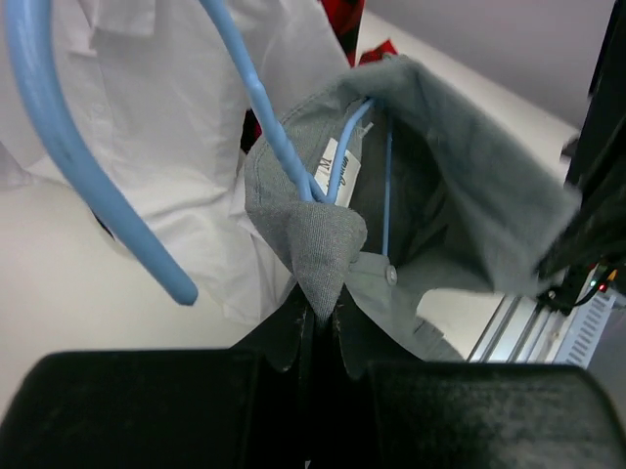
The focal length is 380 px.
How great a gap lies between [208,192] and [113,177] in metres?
0.130

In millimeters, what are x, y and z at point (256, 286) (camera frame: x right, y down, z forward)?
(-79, 67, 494)

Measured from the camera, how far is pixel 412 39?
76.8 centimetres

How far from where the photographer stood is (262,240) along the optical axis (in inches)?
20.98

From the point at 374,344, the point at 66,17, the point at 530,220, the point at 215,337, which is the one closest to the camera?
the point at 374,344

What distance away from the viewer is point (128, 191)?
500 millimetres

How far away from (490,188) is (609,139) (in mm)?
52

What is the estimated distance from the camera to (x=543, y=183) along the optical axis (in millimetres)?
174

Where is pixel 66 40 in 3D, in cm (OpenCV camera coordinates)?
(-22.9, -17.7, 34.4)

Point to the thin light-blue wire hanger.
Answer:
[259,103]

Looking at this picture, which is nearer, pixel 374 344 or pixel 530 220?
pixel 374 344

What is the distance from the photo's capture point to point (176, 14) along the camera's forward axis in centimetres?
31.6

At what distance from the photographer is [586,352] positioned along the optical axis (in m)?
0.503

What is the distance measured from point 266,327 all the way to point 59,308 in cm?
50.2

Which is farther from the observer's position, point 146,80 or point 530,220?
point 146,80

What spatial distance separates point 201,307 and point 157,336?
62 millimetres

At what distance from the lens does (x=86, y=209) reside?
1.780 feet

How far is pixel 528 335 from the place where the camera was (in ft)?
1.669
